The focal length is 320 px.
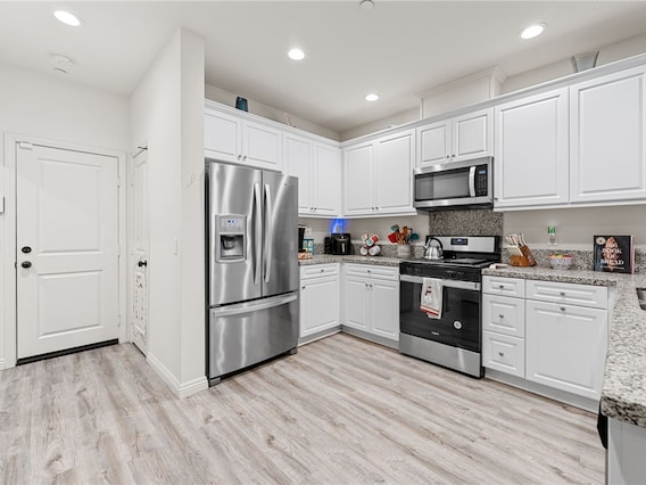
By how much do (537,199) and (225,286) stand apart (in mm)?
2695

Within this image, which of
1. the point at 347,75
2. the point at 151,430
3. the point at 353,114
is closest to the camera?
the point at 151,430

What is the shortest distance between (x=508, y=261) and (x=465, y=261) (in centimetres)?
44

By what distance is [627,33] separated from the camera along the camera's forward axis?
8.02 ft

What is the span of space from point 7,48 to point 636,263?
17.4ft

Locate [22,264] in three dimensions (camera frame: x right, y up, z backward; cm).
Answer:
(-282, -21, -309)

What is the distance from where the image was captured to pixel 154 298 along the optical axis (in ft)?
9.67

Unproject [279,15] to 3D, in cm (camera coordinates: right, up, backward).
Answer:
(-31, 161, -230)

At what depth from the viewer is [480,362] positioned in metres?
2.68

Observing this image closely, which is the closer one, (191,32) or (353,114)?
(191,32)

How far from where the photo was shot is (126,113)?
3651mm

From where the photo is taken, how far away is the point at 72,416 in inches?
87.1

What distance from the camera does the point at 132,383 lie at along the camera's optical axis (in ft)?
8.84

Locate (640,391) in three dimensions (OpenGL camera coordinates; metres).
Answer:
(0.55, -0.25, -0.55)

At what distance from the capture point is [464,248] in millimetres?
3345

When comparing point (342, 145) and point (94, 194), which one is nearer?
point (94, 194)

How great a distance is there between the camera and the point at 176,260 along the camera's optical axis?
2.51 metres

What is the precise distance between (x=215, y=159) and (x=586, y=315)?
10.5 feet

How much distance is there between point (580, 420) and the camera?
6.90ft

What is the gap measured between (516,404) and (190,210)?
280 cm

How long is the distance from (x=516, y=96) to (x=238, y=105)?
2.58 m

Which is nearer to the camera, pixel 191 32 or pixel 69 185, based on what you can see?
pixel 191 32

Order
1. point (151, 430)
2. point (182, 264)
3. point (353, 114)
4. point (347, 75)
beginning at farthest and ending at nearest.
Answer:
point (353, 114) → point (347, 75) → point (182, 264) → point (151, 430)
